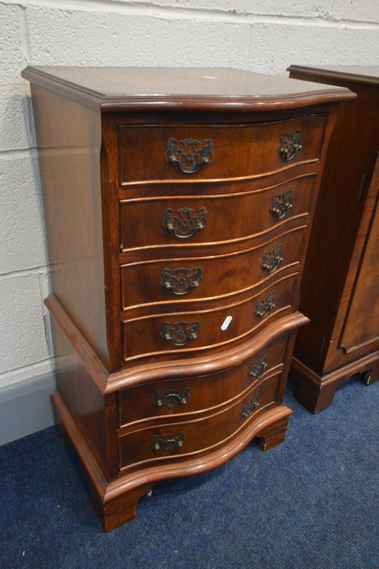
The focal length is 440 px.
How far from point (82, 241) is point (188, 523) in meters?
0.82

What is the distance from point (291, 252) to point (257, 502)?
0.73m

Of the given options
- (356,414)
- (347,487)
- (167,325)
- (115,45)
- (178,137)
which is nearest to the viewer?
(178,137)

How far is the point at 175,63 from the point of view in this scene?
4.06 ft

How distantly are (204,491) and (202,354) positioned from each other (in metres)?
0.51

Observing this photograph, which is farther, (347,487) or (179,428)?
(347,487)

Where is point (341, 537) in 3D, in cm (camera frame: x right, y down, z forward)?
(41, 69, 119)

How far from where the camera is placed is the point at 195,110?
72 cm

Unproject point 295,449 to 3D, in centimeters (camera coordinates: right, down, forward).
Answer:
(35, 54, 145)

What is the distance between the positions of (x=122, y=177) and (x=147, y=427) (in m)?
0.62

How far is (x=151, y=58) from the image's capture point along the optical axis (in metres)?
1.19

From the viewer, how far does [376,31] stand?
161cm

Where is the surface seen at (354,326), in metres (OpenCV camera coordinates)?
(0.57, 0.15, 1.52)

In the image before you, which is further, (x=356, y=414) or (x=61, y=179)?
(x=356, y=414)

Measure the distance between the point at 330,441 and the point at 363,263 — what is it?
2.00 feet

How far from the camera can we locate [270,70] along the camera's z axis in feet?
4.73

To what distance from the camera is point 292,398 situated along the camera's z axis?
1.67 metres

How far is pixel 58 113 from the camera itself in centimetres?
89

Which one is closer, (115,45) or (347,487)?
(115,45)

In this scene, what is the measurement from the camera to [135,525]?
118 centimetres

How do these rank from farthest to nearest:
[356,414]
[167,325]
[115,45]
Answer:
[356,414], [115,45], [167,325]

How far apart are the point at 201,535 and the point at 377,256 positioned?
0.98 m

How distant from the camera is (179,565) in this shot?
1104 mm
